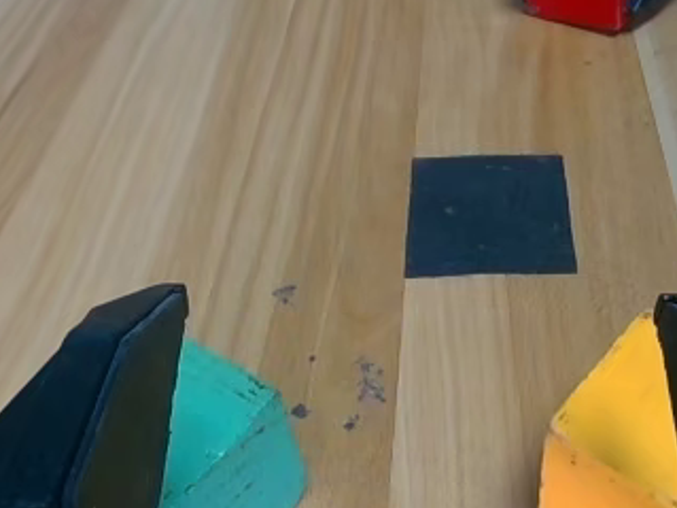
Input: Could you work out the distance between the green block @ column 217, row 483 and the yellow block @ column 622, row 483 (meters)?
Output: That's roughly 0.077 m.
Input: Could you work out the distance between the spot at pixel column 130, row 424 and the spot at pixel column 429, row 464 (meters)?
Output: That's roughly 0.114 m.
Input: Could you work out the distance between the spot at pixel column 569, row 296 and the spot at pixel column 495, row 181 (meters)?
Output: That's roughly 0.054 m.
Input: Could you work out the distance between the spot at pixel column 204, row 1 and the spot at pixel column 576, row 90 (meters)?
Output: That's roughly 0.179 m.
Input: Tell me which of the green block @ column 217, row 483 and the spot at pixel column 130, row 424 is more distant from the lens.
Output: I think the green block @ column 217, row 483.
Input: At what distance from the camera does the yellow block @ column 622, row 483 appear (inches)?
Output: 5.7 in, roughly.
